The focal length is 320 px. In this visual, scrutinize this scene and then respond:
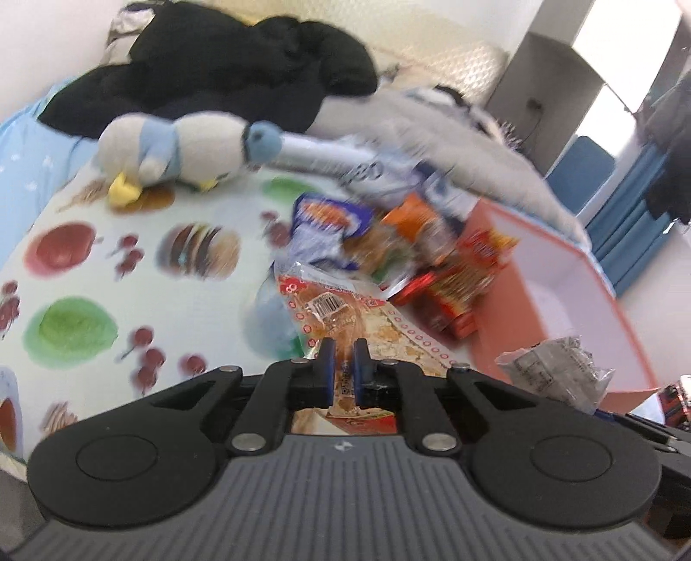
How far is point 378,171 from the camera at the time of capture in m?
0.532

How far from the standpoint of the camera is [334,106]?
66.3 centimetres

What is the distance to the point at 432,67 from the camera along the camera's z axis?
5.325 feet

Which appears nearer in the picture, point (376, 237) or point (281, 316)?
point (281, 316)

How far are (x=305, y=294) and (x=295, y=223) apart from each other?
0.261 metres

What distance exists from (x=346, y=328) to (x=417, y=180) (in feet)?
1.301

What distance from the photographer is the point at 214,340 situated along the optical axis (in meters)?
0.289

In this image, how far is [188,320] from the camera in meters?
0.292

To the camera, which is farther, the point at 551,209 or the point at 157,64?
the point at 551,209

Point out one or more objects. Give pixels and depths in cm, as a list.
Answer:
- fruit-printed cloth [87, 281]: 26.4 cm

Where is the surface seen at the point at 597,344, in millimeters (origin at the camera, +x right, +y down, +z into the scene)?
(469, 137, 453)

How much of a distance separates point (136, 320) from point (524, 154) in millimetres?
2272

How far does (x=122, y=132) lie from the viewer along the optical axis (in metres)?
0.309

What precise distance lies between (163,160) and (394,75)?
1.644 meters

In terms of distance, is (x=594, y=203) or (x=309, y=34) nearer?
(x=309, y=34)

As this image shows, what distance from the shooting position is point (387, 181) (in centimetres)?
52.0

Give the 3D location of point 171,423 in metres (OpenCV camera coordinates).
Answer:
(-0.040, 0.035, 0.060)

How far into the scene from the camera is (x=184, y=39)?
1.495ft
